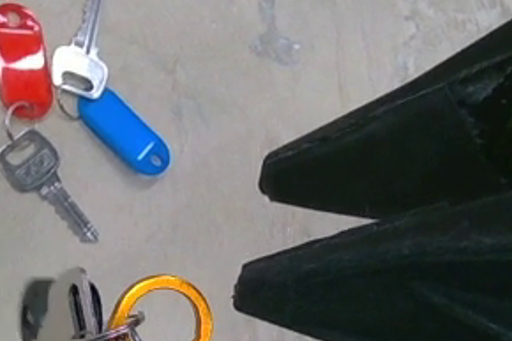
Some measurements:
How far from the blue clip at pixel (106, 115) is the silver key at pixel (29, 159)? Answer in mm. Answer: It comes to 41 mm.
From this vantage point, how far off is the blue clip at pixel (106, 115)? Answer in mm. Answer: 292 mm or so.
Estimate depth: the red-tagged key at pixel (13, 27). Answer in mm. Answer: It's 276 mm away.
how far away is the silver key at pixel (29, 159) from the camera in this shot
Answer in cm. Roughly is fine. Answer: Roughly 27 cm from the viewpoint.
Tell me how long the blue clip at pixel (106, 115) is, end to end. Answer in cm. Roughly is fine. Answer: It comes to about 4 cm.
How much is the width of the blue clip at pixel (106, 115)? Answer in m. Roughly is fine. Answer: 0.02 m or so.
